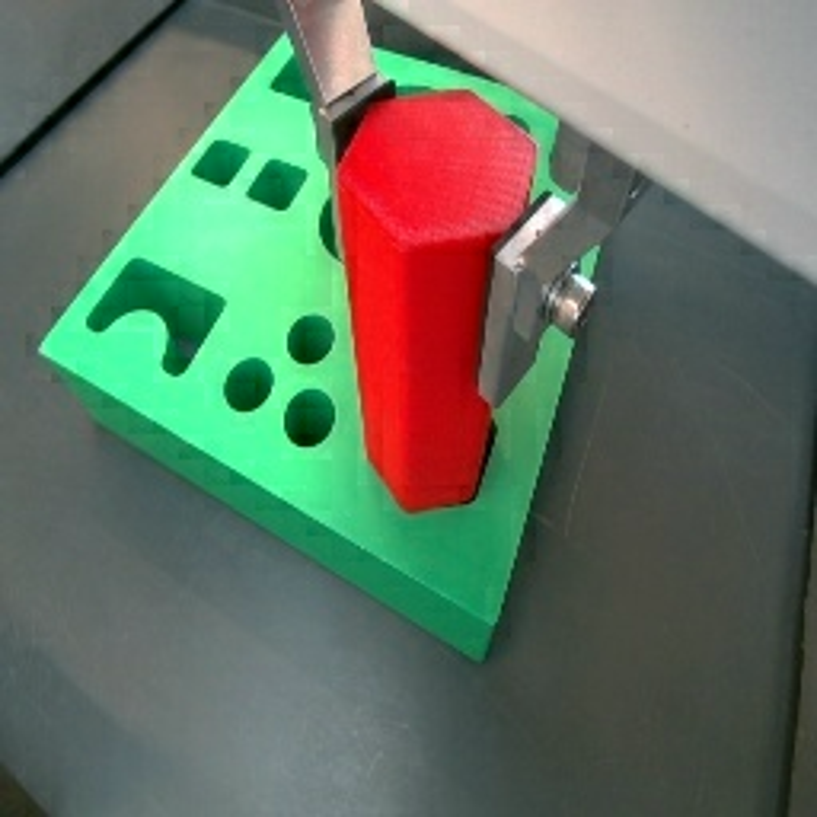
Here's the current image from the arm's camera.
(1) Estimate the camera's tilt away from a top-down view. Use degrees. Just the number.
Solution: 32
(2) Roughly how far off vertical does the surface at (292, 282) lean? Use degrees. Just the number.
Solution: 90
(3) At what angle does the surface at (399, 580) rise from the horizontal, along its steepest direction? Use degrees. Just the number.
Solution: 89
